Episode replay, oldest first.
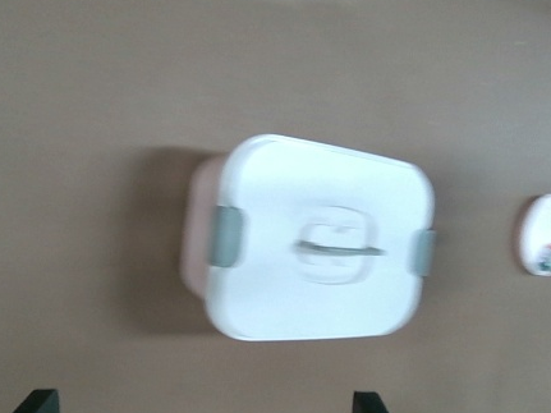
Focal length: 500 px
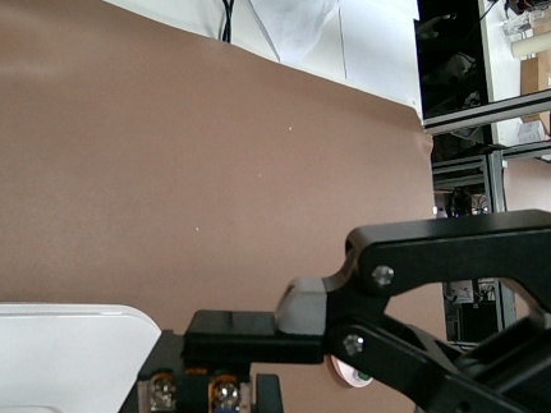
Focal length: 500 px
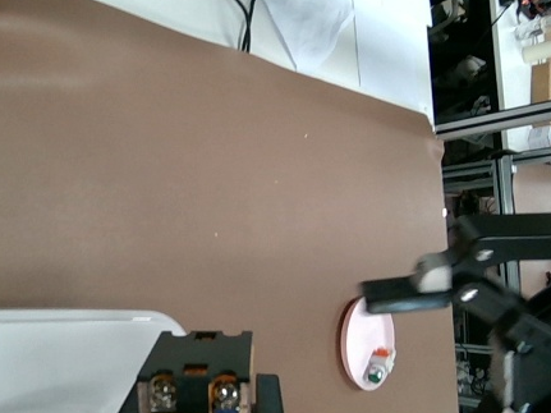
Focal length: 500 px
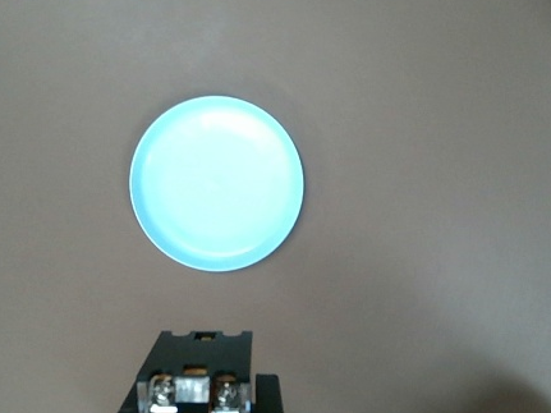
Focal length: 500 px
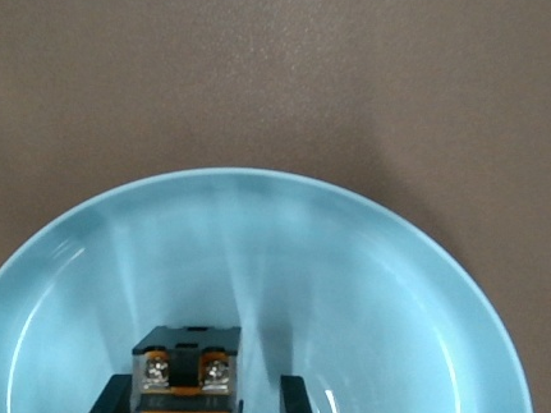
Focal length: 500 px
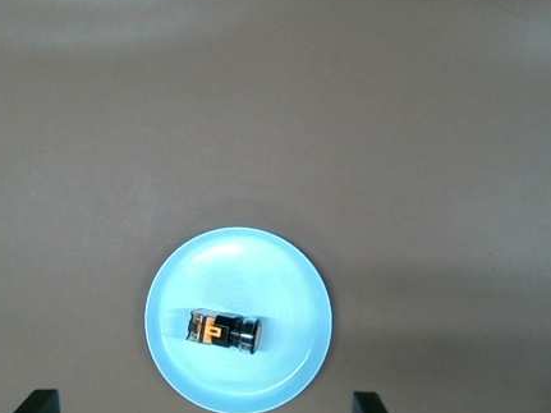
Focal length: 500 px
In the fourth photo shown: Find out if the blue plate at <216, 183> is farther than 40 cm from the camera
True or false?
True
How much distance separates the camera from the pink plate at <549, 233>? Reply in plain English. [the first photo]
114.5 cm.
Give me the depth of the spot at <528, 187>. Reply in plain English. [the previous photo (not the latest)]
It's 16.6 cm away.
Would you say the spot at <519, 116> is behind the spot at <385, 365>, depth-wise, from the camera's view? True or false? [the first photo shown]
True
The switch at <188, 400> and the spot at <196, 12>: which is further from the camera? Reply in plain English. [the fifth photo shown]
The spot at <196, 12> lies farther out.
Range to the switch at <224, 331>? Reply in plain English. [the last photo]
It's about 46.4 cm away.
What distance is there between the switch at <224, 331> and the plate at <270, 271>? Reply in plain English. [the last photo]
About 7.7 cm, straight-line.
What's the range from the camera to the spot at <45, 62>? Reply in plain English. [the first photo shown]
The depth is 55.8 cm.
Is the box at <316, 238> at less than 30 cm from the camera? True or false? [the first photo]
False
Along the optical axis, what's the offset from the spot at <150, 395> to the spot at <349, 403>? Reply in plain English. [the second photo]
I'd say 81.6 cm.
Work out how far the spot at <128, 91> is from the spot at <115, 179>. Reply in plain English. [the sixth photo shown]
Around 9.6 cm.
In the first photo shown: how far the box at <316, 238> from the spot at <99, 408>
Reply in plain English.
Around 36.1 cm, point to point.
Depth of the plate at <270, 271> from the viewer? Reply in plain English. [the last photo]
Its depth is about 50.0 cm.
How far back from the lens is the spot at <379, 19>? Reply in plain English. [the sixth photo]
52.8 cm.
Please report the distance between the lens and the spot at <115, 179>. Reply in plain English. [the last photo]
The spot at <115, 179> sits about 51.8 cm away.
